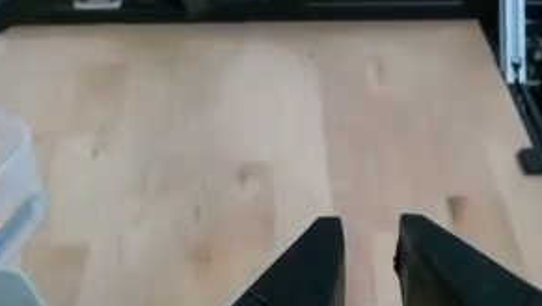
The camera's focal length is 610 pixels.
**Question:** Please estimate how far pixel (x=12, y=290) lies from pixel (x=526, y=116). Report lengths in centimeters.
**Answer:** Roughly 45.0 cm

**Question:** what depth is pixel (x=243, y=40) at
Report lengths in centimeters.
**Answer:** Roughly 63.8 cm

**Question:** Report the depth value at pixel (x=274, y=219). Report lengths in centimeters.
**Answer:** Roughly 47.9 cm

**Question:** What is the distance between the camera and pixel (x=526, y=247) in centimeters?
**Answer:** Roughly 45.5 cm

**Question:** distance camera pixel (x=367, y=0)
Report lengths in centimeters.
**Answer:** Roughly 65.6 cm

